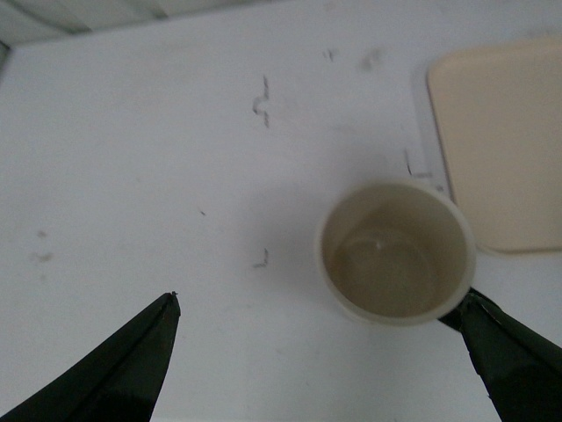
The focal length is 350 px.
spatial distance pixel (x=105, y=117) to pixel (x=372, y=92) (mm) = 316
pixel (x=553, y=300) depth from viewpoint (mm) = 264
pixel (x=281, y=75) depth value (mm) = 400
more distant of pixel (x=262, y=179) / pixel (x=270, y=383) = pixel (x=262, y=179)
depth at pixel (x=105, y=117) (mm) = 426
